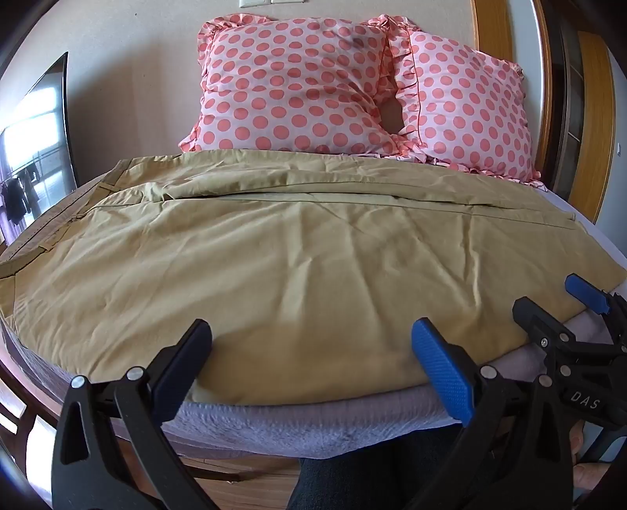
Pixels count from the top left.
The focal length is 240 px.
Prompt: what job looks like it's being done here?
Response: making the bed

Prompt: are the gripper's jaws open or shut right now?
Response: the gripper is open.

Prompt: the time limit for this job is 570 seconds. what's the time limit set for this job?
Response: the time limit is 570 seconds.

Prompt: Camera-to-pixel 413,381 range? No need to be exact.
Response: 9 cm

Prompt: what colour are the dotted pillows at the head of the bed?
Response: they're light pink with darker coral-pink dots.

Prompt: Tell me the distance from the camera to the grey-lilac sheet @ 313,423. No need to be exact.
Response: 8 cm

